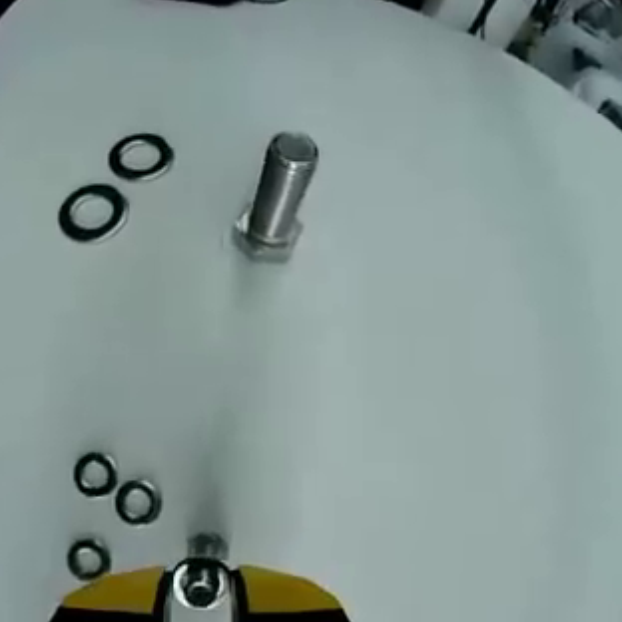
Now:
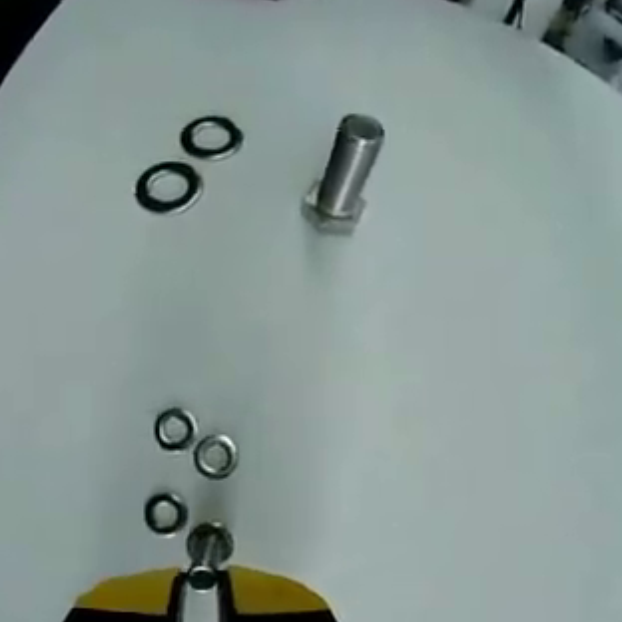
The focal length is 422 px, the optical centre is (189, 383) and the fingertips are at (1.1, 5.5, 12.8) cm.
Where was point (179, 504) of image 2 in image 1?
[102, 550]
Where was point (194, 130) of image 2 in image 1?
[123, 149]
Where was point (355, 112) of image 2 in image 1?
[289, 130]
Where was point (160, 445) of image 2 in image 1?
[81, 490]
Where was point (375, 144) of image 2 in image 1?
[309, 166]
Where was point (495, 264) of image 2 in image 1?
[446, 286]
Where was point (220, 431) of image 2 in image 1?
[142, 475]
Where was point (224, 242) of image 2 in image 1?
[148, 271]
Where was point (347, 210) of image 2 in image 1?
[281, 236]
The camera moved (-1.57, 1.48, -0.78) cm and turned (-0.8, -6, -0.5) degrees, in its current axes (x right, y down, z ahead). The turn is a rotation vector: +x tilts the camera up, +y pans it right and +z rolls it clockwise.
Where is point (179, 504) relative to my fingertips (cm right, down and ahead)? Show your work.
Same point in image 1: (102, 550)
Lens distortion: too large to triangulate
Depth ≈ 18.0 cm
Right of the camera = (x − centre x) × depth / focal length = (179 − 189) × 18.0 / 422 = -0.4 cm
Down from the camera = (y − centre y) × depth / focal length = (504 − 383) × 18.0 / 422 = 5.2 cm
From the fingertips = (right, down, depth) − fingertips = (-0.4, 5.2, 18.0) − (1.1, 5.5, 12.8) = (-1.5, -0.3, 5.2) cm
Between the fingers? no
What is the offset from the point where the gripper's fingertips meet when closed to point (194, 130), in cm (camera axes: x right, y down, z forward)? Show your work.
Same point in image 1: (123, 149)
Lens distortion: too large to triangulate
Depth ≈ 21.6 cm
Right of the camera ≈ 0.3 cm
Down from the camera ≈ -14.8 cm
From the fingertips = (right, down, depth) − fingertips = (0.3, -14.8, 21.6) − (1.1, 5.5, 12.8) = (-0.8, -20.3, 8.8) cm
Between the fingers? no
